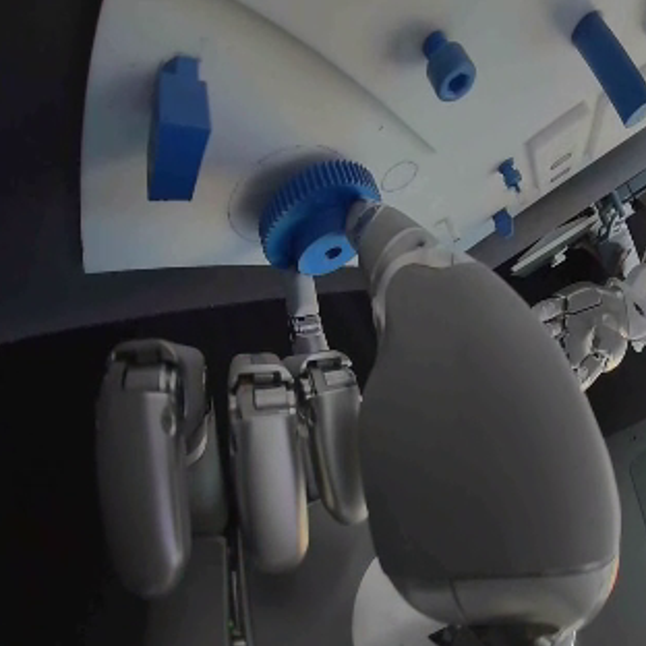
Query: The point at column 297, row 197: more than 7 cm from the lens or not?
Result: yes
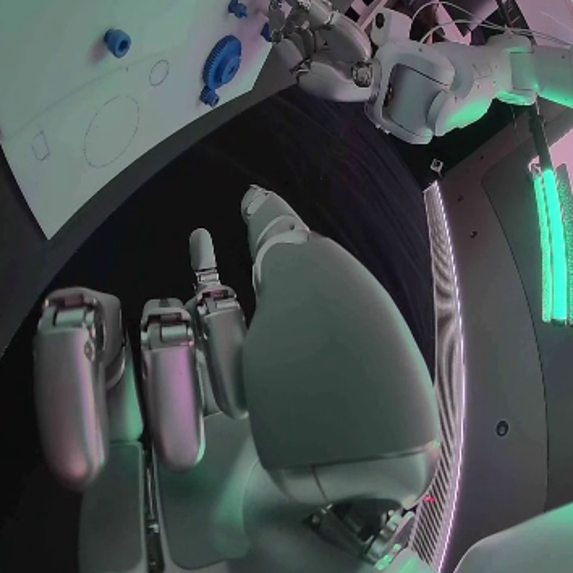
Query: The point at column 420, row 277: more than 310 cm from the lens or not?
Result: no
